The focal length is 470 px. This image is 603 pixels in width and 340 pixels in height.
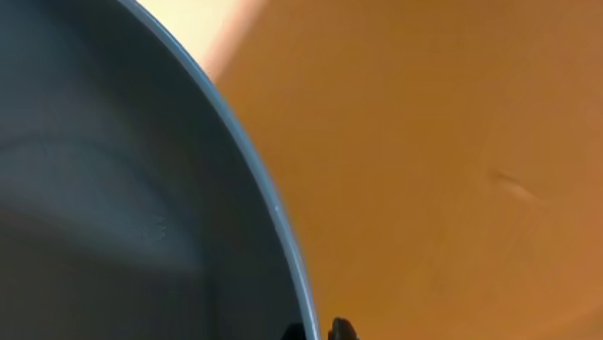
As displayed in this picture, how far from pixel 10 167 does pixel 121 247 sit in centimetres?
4.1

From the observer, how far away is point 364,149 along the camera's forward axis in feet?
1.385

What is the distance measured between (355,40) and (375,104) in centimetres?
5.9

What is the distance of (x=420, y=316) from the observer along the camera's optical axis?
16.19 inches

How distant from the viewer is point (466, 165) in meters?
0.377

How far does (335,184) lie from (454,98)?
13.3 centimetres

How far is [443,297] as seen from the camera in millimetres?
398

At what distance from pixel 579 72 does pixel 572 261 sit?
139 mm

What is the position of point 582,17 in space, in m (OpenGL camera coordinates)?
(0.196, 0.106, -0.323)

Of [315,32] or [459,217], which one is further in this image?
[315,32]

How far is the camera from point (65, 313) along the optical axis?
0.449 ft

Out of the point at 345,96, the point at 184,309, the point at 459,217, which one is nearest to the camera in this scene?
the point at 184,309

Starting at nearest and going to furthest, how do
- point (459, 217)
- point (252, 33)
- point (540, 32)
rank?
point (540, 32) < point (459, 217) < point (252, 33)

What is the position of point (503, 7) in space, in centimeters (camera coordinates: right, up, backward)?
(15.1, 12.1, -34.9)

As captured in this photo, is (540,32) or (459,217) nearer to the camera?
(540,32)

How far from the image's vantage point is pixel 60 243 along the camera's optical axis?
13.8 cm

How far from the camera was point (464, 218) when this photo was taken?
0.382 metres

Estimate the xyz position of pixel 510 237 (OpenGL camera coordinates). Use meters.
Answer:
(0.167, -0.054, -0.364)

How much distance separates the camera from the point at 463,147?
37.6cm

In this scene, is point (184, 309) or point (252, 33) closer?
point (184, 309)

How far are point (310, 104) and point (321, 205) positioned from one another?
98 millimetres

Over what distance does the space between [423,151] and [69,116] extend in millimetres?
308

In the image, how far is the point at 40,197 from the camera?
0.456 ft
